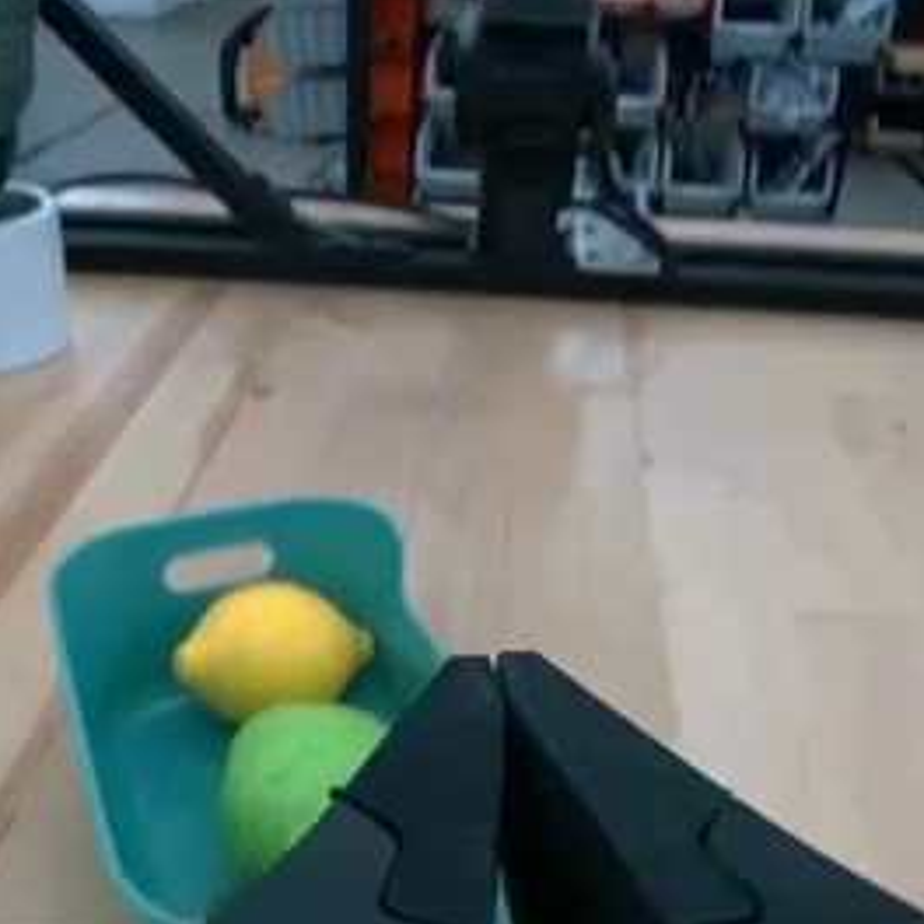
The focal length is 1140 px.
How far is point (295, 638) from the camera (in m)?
0.329
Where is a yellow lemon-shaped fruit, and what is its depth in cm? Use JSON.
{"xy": [278, 652], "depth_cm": 32.7}
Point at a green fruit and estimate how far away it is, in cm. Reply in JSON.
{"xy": [299, 750], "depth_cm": 28.6}
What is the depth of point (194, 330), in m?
0.642
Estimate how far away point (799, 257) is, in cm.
71.8
